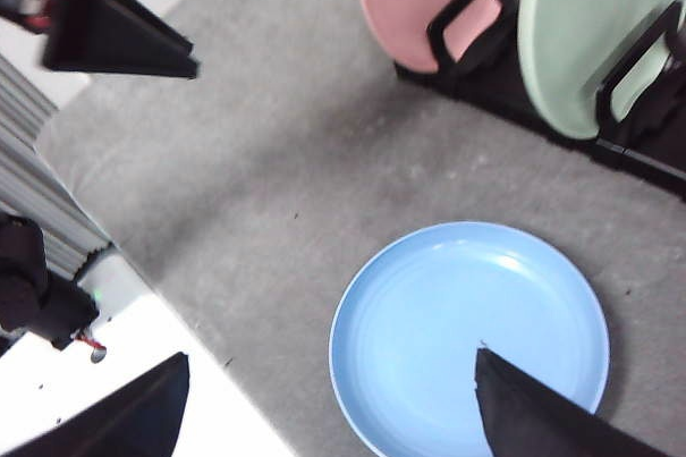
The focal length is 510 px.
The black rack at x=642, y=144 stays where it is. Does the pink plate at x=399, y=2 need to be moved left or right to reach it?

right

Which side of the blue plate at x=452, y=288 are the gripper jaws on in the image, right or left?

left

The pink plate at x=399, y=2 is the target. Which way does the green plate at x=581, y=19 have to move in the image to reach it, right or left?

left

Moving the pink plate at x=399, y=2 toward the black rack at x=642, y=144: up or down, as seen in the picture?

down

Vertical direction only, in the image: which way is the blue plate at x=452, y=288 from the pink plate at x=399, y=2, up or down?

down

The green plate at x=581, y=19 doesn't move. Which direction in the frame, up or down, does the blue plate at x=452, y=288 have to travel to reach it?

up

